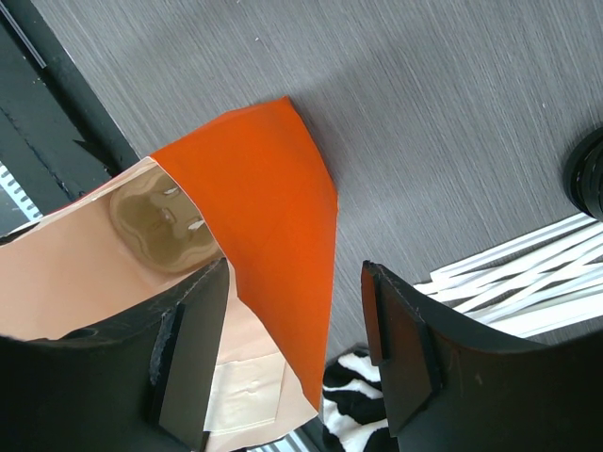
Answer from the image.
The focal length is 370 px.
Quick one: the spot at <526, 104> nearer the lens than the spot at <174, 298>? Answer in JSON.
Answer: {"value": false}
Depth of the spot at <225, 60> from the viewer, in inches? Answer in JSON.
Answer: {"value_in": 13.7}
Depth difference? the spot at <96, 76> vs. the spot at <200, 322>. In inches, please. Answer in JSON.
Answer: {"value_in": 10.2}
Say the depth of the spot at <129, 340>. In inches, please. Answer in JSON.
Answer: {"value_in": 2.7}
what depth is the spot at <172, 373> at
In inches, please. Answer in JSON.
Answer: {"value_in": 3.4}
